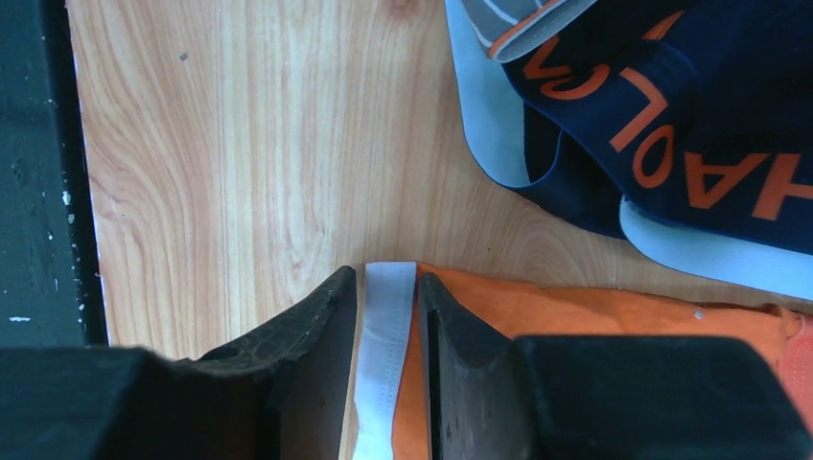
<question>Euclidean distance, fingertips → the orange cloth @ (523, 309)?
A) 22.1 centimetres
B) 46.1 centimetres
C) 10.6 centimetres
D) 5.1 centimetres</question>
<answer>D</answer>
